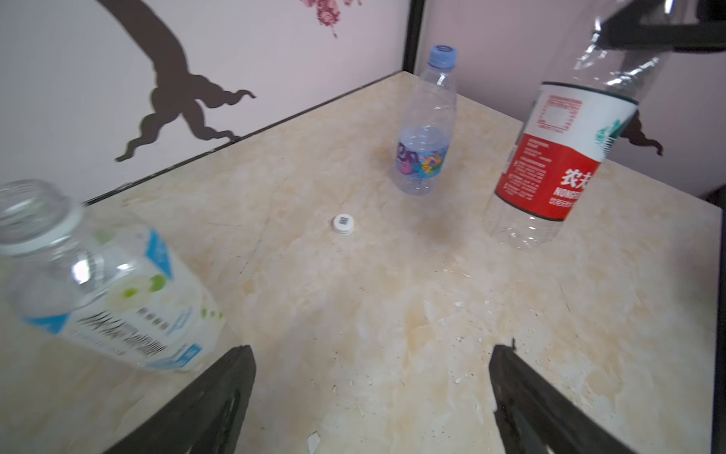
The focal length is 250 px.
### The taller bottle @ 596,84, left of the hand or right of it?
right

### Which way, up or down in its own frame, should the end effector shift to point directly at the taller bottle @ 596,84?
up

